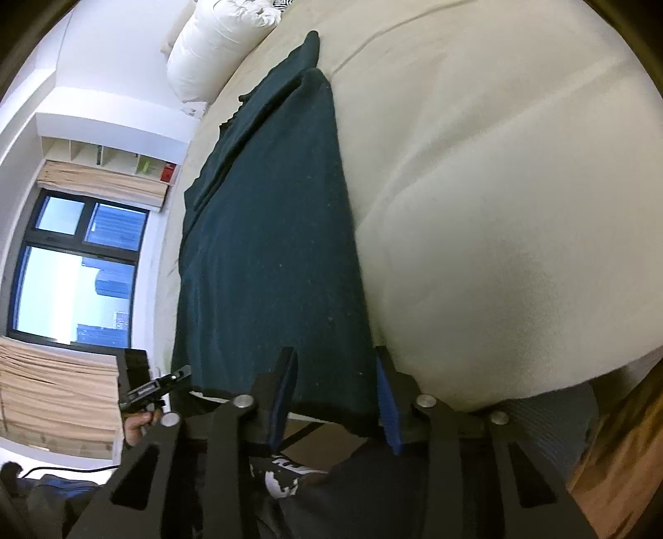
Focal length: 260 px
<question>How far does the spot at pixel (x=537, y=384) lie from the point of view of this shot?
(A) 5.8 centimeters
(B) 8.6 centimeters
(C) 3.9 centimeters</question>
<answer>A</answer>
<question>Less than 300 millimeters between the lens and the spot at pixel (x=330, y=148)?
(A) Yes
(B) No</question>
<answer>A</answer>
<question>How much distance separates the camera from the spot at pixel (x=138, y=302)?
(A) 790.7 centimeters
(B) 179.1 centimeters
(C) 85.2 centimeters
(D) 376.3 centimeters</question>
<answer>B</answer>
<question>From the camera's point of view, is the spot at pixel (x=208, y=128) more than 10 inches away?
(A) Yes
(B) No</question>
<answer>A</answer>
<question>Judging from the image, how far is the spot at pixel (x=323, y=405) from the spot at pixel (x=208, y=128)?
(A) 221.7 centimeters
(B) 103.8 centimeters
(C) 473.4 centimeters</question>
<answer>B</answer>
